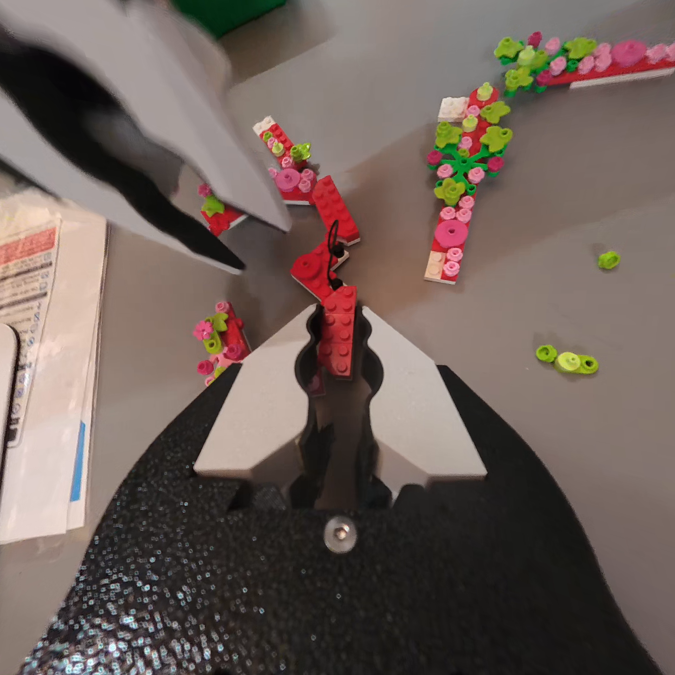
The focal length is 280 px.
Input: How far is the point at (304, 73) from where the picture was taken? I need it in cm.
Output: 22.8 cm
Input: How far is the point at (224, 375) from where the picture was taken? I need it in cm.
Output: 9.0 cm
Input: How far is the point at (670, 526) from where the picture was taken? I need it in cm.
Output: 10.5 cm
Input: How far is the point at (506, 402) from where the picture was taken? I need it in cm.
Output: 12.9 cm
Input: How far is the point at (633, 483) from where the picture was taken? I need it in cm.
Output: 11.1 cm
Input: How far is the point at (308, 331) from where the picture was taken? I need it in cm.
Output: 11.3 cm
